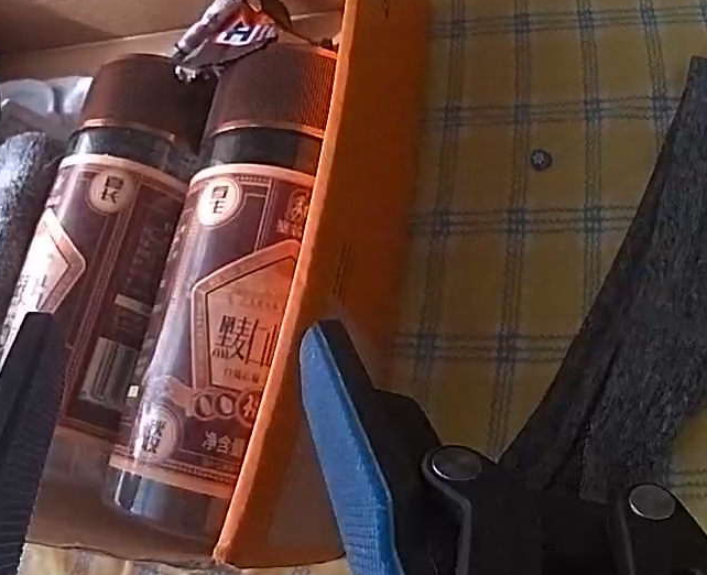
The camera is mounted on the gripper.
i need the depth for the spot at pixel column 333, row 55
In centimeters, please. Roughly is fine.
22 centimeters or so.
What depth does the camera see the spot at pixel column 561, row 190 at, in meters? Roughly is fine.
It's roughly 0.25 meters from the lens.
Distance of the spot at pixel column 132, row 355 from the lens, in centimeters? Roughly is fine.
The depth is 22 centimeters.
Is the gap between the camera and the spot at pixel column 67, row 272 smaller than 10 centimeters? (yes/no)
no
